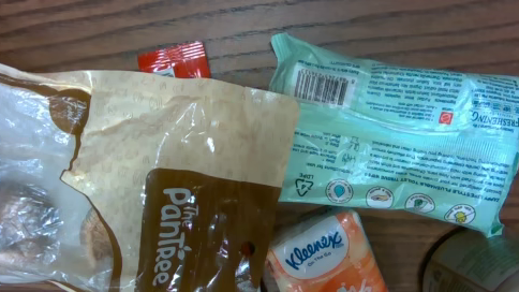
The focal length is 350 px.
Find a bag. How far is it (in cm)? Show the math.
Position in the image: (414, 134)
Endpoints: (386, 209), (411, 69)
Size in the image = √((411 - 386)² + (209 - 69)²) = 142 px
Real size ≈ 6.4 cm
Distance from the camera = focal length × real size / size in the image = 350 × 6.4 / 142 = 15.8 cm
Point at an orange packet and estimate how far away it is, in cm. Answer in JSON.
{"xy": [321, 258], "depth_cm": 17.4}
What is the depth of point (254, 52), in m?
0.18
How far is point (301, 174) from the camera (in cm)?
17.0
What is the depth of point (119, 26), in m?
0.18
